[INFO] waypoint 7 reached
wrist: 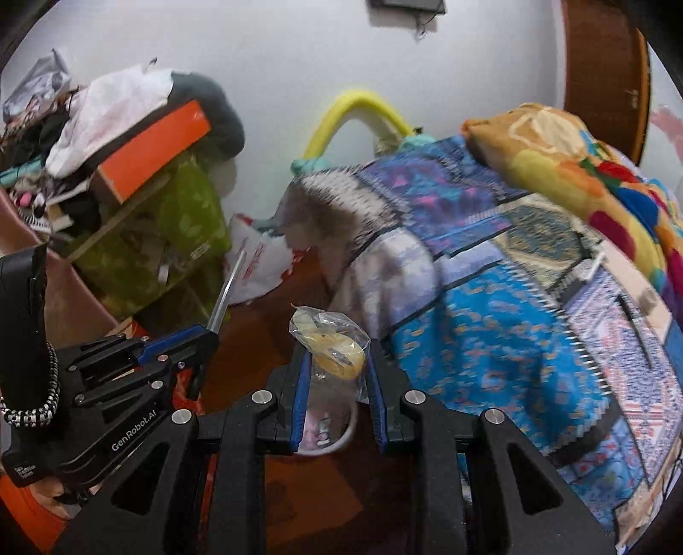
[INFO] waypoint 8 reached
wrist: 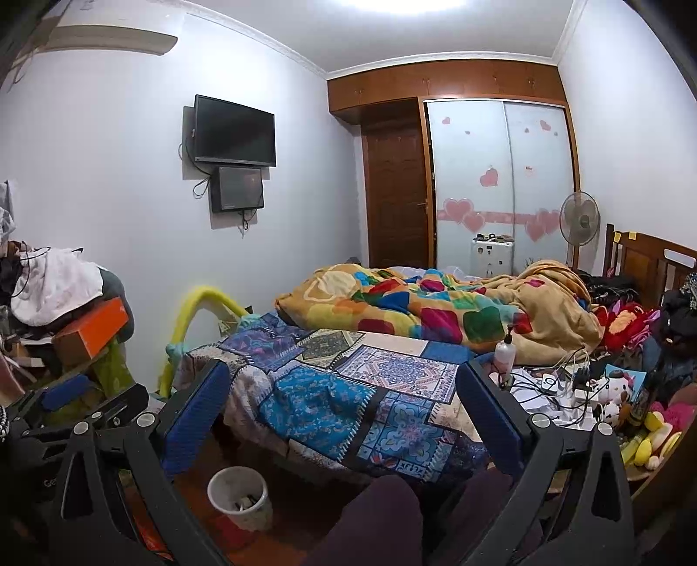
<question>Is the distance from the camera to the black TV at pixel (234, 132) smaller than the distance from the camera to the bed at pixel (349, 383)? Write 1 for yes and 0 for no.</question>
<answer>0</answer>
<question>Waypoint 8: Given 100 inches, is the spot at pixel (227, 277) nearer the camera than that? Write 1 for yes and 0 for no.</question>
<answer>1</answer>
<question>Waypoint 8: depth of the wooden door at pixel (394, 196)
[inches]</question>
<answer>121.8</answer>
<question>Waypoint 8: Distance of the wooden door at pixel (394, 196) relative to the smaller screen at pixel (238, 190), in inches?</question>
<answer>83.0</answer>
